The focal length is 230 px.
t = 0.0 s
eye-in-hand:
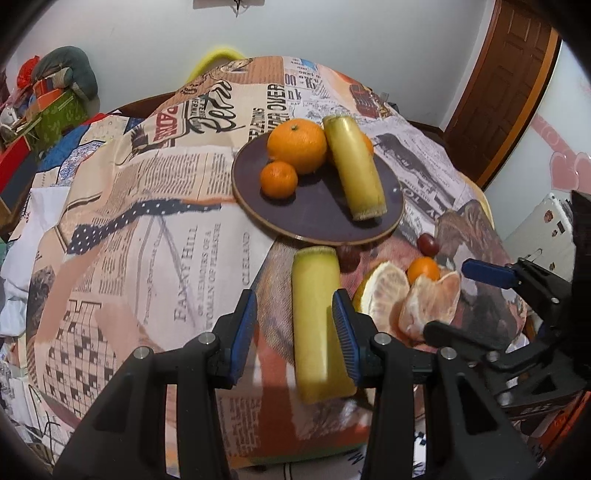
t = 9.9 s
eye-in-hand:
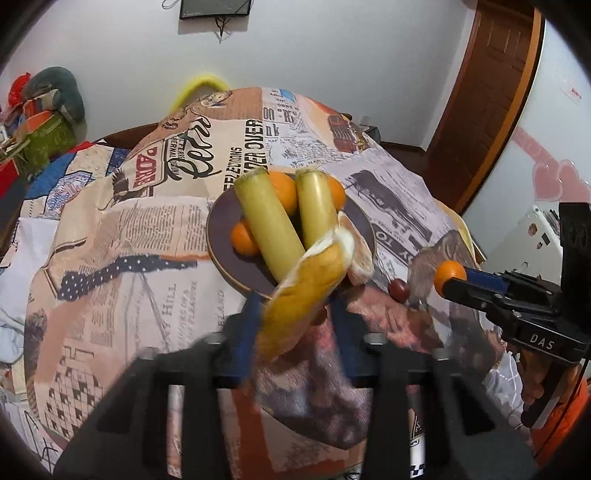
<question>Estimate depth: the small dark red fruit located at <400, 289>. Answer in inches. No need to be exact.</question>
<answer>9 in.</answer>
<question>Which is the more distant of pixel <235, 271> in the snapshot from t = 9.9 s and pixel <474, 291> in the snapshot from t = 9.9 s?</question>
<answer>Pixel <235, 271> in the snapshot from t = 9.9 s.</answer>
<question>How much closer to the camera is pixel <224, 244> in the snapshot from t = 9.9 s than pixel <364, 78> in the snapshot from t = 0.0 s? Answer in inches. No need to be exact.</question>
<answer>45 in.</answer>
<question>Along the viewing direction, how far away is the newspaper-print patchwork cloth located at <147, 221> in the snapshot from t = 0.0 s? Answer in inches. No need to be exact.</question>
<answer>7 in.</answer>
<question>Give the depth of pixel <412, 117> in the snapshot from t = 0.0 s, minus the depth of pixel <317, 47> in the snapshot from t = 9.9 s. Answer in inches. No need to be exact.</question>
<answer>26 in.</answer>
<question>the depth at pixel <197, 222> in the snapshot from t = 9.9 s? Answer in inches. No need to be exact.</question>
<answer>10 in.</answer>
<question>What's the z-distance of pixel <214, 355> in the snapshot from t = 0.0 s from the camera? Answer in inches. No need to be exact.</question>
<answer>3 in.</answer>
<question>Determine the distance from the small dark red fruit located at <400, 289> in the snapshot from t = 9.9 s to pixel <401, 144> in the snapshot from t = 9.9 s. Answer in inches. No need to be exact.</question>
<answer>90 in.</answer>
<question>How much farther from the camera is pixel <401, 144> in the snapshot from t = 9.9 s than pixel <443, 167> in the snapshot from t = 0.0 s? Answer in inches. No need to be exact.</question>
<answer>65 in.</answer>
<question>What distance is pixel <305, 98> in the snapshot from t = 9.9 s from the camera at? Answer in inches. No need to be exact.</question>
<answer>26 in.</answer>
